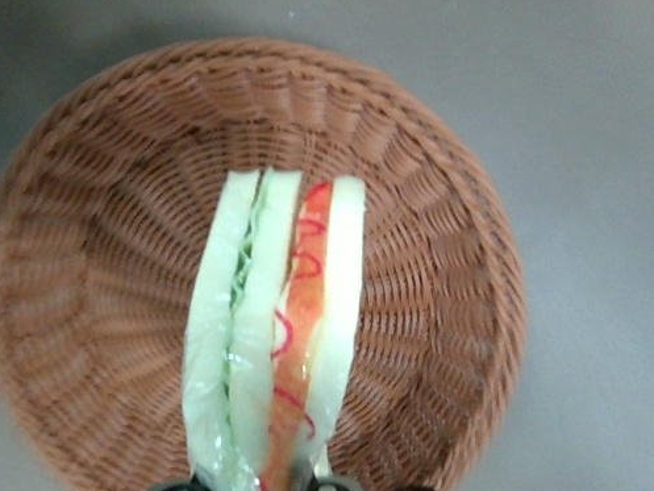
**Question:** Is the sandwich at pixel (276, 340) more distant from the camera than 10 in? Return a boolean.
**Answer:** False

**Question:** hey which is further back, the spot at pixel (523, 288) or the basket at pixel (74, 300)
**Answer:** The basket at pixel (74, 300).

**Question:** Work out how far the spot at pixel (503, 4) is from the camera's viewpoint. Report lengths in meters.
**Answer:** About 0.293 m.

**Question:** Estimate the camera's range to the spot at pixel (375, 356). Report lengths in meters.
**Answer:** About 0.316 m.

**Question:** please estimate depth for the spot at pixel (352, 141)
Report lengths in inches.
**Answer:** About 11.4 in.

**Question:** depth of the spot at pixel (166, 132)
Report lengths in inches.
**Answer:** About 11.4 in.

